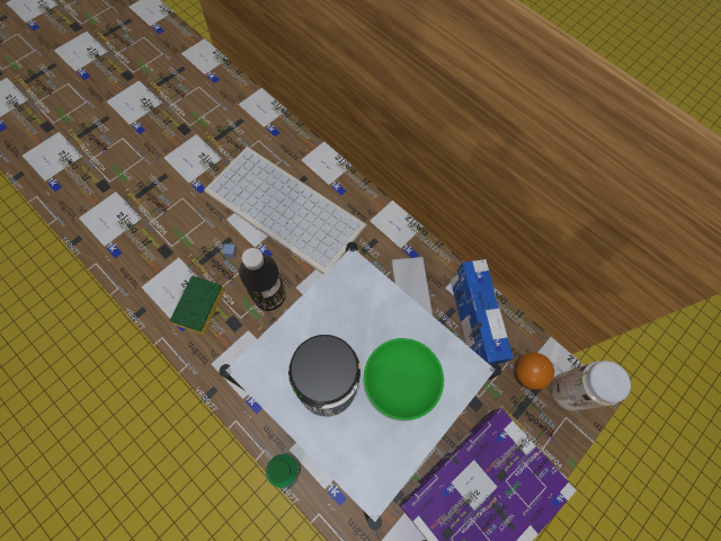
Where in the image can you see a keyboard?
(285, 210)

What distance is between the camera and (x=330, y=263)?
0.859 m

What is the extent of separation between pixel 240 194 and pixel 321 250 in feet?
0.661

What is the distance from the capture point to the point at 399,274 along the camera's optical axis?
83.5 centimetres

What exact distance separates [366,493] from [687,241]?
0.717m

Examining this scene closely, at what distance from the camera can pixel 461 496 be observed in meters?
0.684

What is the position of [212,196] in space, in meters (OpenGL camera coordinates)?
(-0.291, 0.145, -0.905)

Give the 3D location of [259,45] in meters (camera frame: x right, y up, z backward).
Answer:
(-0.325, 0.725, -1.485)

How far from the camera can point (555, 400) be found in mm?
790

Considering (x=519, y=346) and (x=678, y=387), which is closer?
(x=519, y=346)

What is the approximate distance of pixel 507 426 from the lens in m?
0.723

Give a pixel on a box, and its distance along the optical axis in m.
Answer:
(480,312), 0.754 m

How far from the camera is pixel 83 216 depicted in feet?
2.909

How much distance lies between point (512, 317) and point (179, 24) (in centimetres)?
99.1

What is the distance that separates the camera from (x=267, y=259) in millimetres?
715

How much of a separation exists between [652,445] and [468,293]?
118.4 centimetres

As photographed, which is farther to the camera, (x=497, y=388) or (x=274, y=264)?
(x=497, y=388)

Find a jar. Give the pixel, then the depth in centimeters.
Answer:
[590,386], 67.9 centimeters

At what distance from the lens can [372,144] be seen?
139.4 centimetres

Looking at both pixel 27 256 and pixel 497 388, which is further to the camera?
pixel 27 256

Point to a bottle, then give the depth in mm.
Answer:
[283,470], 645 mm
